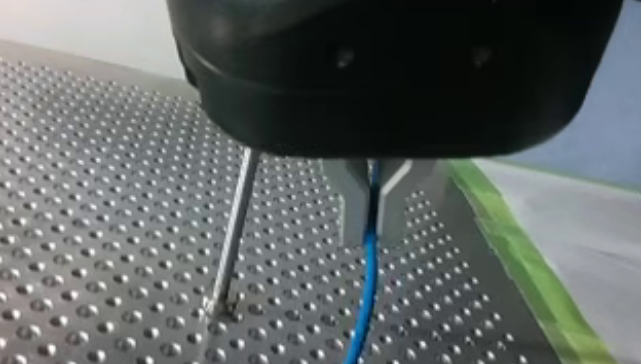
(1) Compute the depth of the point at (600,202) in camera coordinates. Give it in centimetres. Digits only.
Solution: 67.3
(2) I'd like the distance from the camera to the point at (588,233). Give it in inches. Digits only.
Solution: 22.5
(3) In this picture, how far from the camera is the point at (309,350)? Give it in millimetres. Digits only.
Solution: 303
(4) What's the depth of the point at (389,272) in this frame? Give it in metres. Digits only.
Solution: 0.397
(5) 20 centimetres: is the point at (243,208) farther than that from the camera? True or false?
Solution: True.
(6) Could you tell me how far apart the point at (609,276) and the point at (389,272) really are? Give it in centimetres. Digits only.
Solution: 21.0
